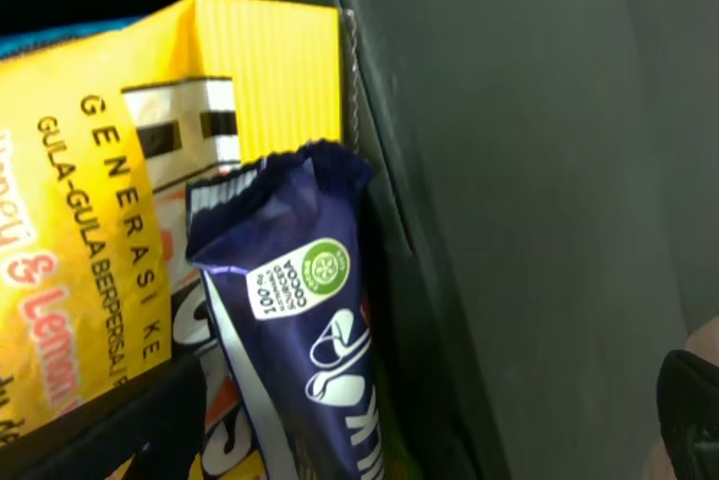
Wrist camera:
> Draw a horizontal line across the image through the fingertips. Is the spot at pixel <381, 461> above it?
No.
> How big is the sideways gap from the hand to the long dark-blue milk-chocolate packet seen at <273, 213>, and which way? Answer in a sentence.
The left/right displacement of the long dark-blue milk-chocolate packet seen at <273, 213> relative to the tool tip is 2.6 cm left.
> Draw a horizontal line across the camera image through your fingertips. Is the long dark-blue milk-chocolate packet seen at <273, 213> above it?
Yes.
